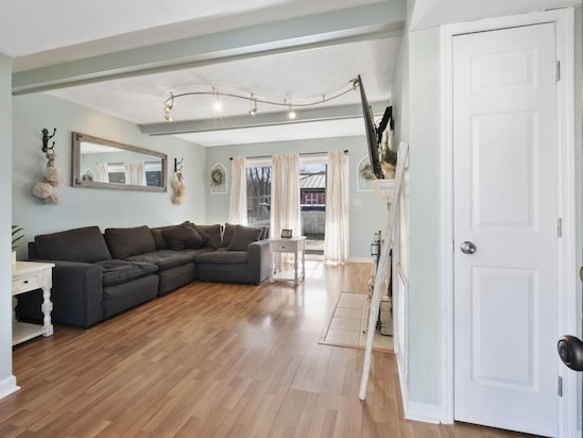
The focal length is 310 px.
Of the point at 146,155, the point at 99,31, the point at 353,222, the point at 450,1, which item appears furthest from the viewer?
the point at 353,222

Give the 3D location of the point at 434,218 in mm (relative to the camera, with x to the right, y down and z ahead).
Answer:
(781, -3, 1727)

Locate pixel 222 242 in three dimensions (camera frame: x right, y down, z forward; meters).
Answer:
(-1.20, 0.42, 5.32)

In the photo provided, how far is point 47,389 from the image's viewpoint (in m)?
1.93

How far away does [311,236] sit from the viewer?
7036 mm

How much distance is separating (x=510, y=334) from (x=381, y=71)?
252 cm

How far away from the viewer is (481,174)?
1660 mm

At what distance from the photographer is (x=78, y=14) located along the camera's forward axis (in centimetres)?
163

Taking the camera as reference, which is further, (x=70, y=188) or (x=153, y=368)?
(x=70, y=188)

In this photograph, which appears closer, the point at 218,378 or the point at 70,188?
the point at 218,378

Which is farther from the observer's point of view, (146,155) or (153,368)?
(146,155)

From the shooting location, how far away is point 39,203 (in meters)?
3.49

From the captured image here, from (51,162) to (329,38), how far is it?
3406 millimetres

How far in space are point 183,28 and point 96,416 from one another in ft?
8.47

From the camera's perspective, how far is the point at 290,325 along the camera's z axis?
3038 millimetres

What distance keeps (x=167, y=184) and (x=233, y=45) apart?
12.8 feet

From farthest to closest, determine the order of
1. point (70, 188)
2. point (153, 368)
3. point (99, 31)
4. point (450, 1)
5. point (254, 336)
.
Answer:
point (70, 188), point (254, 336), point (153, 368), point (99, 31), point (450, 1)

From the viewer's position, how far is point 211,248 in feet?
17.3

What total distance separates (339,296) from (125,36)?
3.49 meters

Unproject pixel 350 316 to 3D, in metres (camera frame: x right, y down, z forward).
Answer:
(0.62, 1.02, 3.30)

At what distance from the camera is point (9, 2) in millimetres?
1470

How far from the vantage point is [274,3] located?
1.81m

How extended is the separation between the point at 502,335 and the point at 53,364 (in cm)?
295
